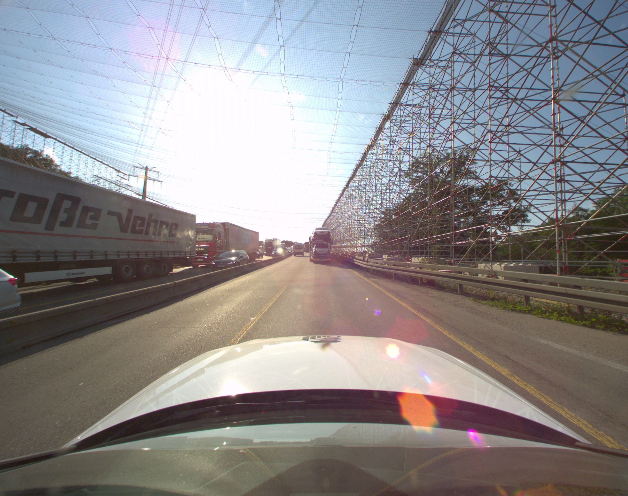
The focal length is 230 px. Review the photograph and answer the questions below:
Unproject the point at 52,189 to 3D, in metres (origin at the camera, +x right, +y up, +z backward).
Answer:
(-8.68, 1.82, -7.66)

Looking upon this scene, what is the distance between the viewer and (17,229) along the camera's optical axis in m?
6.72

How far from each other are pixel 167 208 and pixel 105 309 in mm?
9911

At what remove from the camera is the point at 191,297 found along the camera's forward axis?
300 inches

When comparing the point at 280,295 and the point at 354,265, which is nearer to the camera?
the point at 280,295

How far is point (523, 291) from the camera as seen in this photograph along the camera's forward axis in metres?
5.66

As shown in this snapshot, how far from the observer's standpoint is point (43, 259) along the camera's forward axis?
7.36 meters

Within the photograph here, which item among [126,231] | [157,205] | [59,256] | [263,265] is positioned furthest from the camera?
[263,265]

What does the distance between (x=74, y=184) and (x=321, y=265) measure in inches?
653

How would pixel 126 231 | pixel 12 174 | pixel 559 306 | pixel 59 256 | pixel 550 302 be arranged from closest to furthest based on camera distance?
pixel 559 306
pixel 550 302
pixel 12 174
pixel 59 256
pixel 126 231

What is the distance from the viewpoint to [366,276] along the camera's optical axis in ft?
41.3

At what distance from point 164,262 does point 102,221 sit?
439 cm

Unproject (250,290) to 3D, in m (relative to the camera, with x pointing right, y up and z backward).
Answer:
(-2.47, -1.58, -8.57)

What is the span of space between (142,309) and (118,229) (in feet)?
20.7

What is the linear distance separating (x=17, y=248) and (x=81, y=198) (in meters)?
2.58

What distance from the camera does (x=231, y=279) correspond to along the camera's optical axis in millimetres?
11737

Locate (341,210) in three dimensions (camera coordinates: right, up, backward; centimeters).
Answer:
(631, 988, -6473)

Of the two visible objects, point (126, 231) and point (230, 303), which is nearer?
point (230, 303)

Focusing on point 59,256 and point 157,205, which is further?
point 157,205

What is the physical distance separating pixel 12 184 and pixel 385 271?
48.2 ft

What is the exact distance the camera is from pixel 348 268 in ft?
59.2

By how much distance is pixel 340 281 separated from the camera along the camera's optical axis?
11.1 metres

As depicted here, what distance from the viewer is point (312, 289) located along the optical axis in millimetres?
8857
